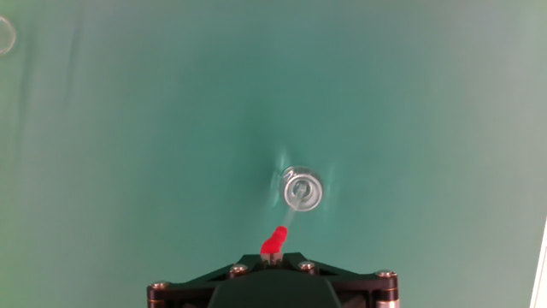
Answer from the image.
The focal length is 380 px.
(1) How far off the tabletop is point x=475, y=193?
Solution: about 0.000 meters
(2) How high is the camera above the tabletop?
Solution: about 0.450 meters
